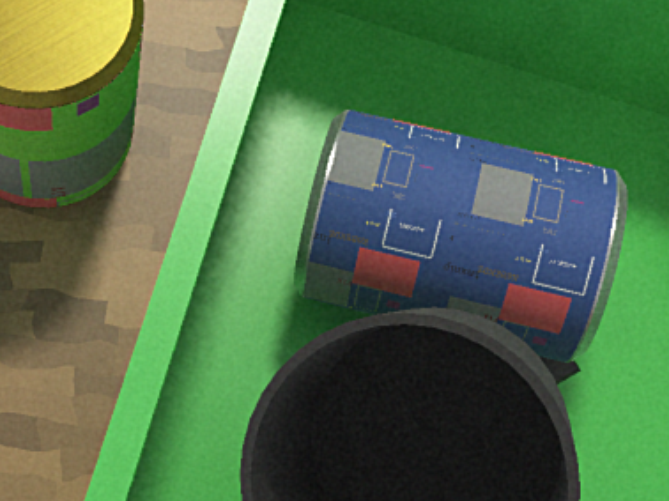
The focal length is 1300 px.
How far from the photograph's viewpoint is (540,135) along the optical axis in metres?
0.570

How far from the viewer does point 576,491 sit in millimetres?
339

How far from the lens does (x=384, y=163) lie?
470 millimetres

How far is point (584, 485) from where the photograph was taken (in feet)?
1.730

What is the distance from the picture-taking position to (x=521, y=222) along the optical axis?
1.524ft

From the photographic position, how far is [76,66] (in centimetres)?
42.6

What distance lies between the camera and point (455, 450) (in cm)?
43.8

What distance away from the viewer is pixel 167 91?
0.548 metres
